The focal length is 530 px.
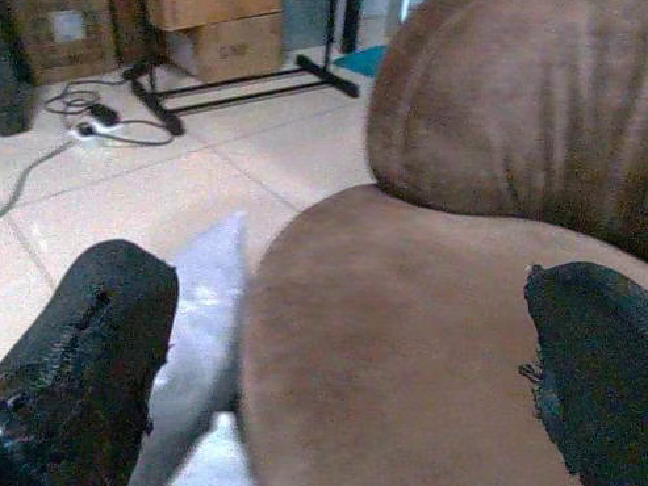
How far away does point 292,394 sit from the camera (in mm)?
430

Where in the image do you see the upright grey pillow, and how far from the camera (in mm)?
(200, 311), 525 mm

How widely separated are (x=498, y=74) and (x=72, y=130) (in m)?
1.227

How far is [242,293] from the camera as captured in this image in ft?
1.887

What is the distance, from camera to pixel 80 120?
61.93 inches

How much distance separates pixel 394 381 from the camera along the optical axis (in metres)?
0.423

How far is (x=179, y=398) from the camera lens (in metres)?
0.478

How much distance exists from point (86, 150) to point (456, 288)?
124.9 centimetres

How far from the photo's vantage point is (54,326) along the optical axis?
0.071 meters

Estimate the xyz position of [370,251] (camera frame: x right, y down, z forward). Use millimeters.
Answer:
(48, 9, 557)

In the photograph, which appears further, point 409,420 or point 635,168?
point 635,168

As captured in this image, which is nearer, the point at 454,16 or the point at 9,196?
the point at 454,16

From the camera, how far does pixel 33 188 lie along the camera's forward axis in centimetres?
128.3

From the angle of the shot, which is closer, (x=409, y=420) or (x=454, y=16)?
(x=409, y=420)

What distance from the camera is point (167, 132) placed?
1.560m

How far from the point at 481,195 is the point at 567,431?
0.589 m

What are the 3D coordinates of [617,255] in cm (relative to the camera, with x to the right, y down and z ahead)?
(34.2, 1.5, 62.8)

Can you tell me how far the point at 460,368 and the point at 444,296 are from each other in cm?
8.4
